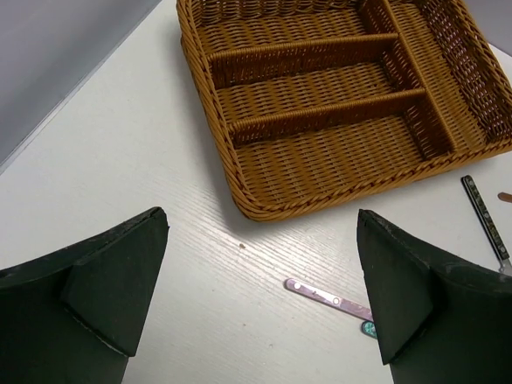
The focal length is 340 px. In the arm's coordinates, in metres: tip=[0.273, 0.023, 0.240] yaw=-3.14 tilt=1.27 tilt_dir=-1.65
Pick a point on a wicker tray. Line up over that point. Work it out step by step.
Wicker tray: at (348, 86)
Where the gripper would land: (214, 271)
Offset right in the image ≈ 0.161 m
Offset up in the image ≈ 0.246 m
Image right, in the arm's axes = (cos(yaw), sin(yaw)) = (cos(-3.14), sin(-3.14)) = (-1.000, -0.002)
Image up, in the arm's axes = (-sin(yaw), cos(yaw)) = (0.002, -1.000)
Move = offset right * image right + offset up * image up = 0.161 * (-1.000, -0.002) + 0.246 * (0.002, -1.000) = (-0.161, -0.246) m
New position = tip + move = (0.273, 0.023) + (-0.161, -0.246) = (0.112, -0.223) m
Distance to move = sqrt((-0.161)^2 + (-0.246)^2) = 0.294 m
Lined up already (within 0.02 m)? 0.294 >= 0.02, so no
